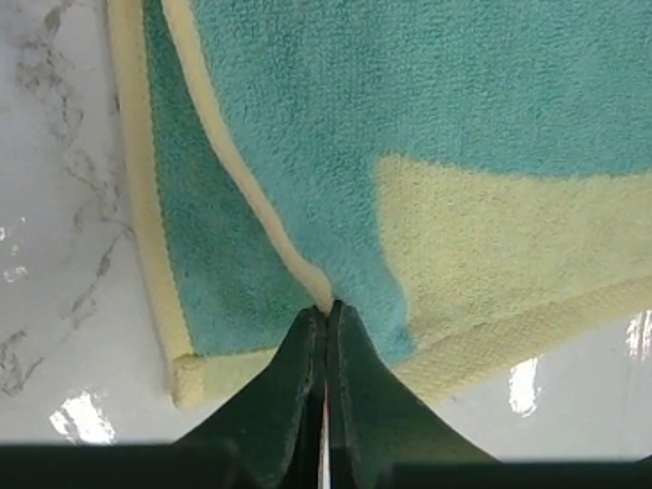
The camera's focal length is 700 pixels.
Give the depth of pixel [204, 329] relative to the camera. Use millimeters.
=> around 177 millimeters
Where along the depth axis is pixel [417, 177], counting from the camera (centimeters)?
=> around 17.5 centimeters
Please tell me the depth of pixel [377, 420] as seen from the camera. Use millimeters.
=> around 86 millimeters
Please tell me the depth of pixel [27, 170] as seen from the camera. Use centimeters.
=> around 14.7 centimeters
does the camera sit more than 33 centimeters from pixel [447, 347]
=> nope
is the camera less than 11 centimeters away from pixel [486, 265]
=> nope
